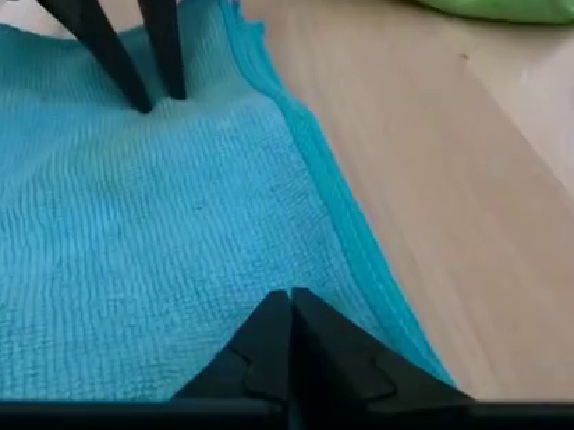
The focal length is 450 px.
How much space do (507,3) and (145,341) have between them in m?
0.22

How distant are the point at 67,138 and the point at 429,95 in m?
0.14

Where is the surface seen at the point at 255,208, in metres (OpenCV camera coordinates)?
(-0.010, -0.002, 0.140)

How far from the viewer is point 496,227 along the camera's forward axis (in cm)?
14.0

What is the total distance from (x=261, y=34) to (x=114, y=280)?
0.474 feet

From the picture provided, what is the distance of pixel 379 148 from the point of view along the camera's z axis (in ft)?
0.54

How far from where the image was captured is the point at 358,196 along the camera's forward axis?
148 mm

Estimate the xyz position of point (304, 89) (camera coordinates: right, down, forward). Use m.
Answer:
(0.007, -0.052, 0.192)

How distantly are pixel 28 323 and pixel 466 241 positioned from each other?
0.407 feet

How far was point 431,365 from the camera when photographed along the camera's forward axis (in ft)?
0.34

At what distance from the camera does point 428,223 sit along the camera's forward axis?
140 millimetres

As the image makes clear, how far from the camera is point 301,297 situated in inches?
3.95

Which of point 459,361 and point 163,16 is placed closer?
point 459,361

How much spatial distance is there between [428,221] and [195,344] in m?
0.08

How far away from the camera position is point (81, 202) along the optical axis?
14.0 cm

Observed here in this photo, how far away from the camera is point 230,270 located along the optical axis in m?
0.12

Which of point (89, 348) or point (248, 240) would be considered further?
point (248, 240)

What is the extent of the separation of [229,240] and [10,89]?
0.12 m

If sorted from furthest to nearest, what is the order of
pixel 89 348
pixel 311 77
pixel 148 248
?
1. pixel 311 77
2. pixel 148 248
3. pixel 89 348

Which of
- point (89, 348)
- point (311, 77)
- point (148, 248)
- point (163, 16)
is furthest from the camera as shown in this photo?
point (311, 77)

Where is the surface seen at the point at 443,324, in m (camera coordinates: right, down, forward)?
(0.039, 0.028, 0.117)

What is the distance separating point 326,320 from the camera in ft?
0.28
